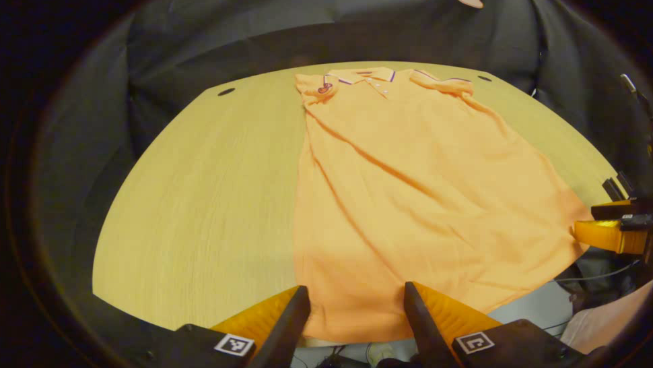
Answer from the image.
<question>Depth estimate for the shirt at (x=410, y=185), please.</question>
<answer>Maybe 8.5 in.</answer>
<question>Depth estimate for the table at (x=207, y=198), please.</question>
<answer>Maybe 9.4 in.</answer>
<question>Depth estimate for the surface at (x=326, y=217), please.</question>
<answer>Maybe 7.9 in.</answer>
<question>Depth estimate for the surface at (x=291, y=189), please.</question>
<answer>Maybe 9.1 in.</answer>
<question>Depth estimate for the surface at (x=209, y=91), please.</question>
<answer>Maybe 25.3 in.</answer>
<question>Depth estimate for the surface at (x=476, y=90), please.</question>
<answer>Maybe 16.6 in.</answer>
